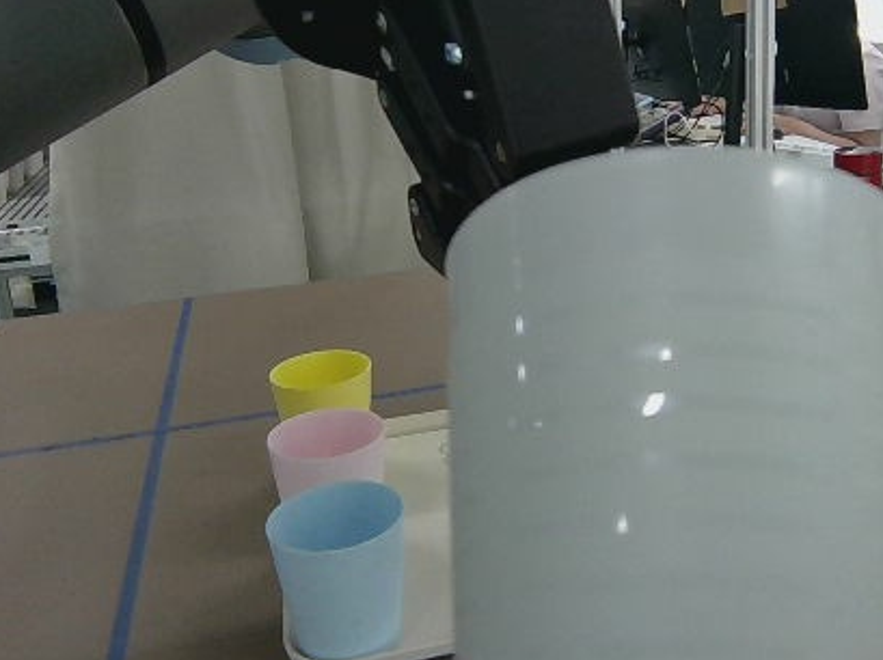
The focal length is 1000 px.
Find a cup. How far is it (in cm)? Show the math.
Position in the image: (357, 589)
Edge pixels: (326, 487), (366, 652)
Span in pixels = sqrt((366 - 326)^2 + (652 - 487)^2) = 170 px
True span: about 9.6 cm
Distance from the camera = focal length * true span / span in pixels = 1000 * 9.6 / 170 = 56.5 cm
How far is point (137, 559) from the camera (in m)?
0.68
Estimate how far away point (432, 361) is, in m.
1.00
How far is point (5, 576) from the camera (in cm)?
66.6
